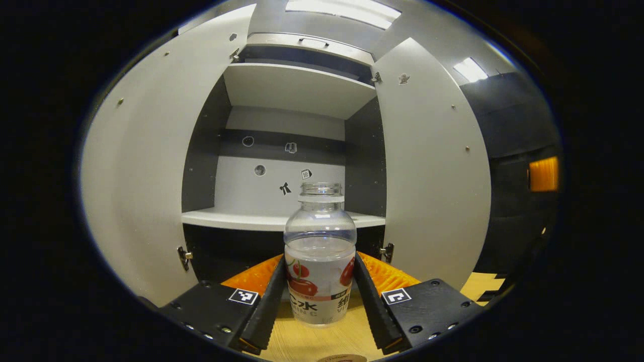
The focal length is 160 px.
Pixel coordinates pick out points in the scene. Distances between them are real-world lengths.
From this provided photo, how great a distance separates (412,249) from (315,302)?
0.855 ft

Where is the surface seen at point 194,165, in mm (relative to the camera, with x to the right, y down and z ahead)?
(-278, -45, 270)

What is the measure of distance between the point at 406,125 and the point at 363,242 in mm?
383

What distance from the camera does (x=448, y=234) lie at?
0.200 meters

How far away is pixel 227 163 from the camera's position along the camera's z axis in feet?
1.590

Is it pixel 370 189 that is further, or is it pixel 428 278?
pixel 370 189

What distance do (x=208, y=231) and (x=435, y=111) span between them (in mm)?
666

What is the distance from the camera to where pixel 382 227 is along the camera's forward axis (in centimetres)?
37.3

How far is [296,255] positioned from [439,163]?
0.286 meters

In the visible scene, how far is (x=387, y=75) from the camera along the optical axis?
35.0cm

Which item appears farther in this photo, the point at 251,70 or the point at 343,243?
the point at 251,70

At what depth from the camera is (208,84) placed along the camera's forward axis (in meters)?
0.213

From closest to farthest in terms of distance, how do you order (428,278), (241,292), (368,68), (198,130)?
(241,292) < (428,278) < (198,130) < (368,68)

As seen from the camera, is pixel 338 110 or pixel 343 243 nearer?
pixel 343 243

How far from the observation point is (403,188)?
0.321 meters

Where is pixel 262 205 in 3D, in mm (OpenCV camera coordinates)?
(-204, 88, 524)

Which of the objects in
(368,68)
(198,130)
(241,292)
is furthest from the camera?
(368,68)

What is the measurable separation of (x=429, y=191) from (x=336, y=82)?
41.4 cm

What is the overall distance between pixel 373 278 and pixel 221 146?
1.936ft

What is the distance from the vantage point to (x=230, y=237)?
472 mm

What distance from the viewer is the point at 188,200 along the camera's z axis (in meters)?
0.249

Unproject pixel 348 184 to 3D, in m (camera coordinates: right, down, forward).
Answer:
(0.101, 0.004, 0.588)

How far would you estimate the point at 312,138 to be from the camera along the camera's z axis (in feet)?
1.920
